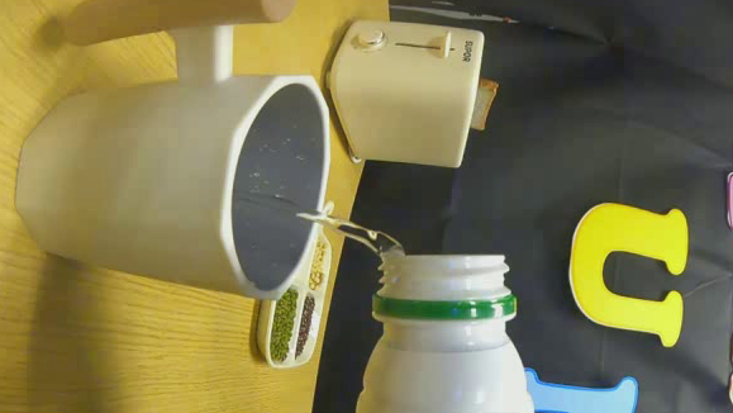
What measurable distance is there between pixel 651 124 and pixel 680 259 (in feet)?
1.115

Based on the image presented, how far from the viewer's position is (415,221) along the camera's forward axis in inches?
28.74

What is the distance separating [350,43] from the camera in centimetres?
39.4

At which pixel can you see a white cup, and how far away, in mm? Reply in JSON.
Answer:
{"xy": [163, 180], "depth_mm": 86}

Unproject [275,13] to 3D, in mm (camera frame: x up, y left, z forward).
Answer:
(49, 22, 80)

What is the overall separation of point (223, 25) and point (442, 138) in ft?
1.304

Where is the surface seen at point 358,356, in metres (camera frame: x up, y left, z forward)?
(-0.294, 0.020, 0.676)

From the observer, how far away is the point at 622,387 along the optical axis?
59.3 cm

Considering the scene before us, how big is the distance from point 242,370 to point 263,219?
0.760 feet

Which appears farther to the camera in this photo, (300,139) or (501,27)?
(501,27)

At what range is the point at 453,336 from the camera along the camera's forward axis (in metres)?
0.091

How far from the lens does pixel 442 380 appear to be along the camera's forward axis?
0.087m

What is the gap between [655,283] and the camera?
64.7cm

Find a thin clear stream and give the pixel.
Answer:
[347,229]

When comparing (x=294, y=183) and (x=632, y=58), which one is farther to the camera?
(x=632, y=58)

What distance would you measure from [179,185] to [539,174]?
29.15 inches

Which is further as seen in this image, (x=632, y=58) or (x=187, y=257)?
(x=632, y=58)

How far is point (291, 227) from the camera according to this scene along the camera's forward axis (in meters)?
0.145

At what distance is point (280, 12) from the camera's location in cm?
8.2

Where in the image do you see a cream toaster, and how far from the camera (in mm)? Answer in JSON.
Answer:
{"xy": [407, 91], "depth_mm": 390}
